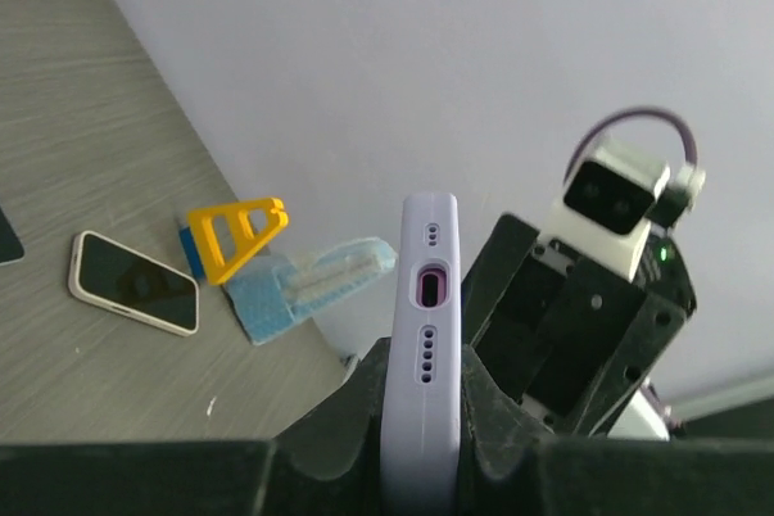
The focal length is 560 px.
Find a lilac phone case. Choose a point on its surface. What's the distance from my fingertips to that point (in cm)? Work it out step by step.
Where the fingertips would meet: pixel (418, 345), depth: about 14.9 cm
Lilac phone case: pixel (420, 415), depth: about 8.8 cm
Ahead = object depth - fingertip depth = 8.8 - 14.9 = -6.1 cm
Right of the fingertips: about 0.2 cm
Down from the fingertips: about 0.4 cm
Total distance = sqrt(ahead^2 + right^2 + down^2) = sqrt((-6.1)^2 + 0.2^2 + 0.4^2) = 6.1 cm
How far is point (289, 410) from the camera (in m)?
0.764
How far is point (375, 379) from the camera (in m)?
0.105
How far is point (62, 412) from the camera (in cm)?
47.7
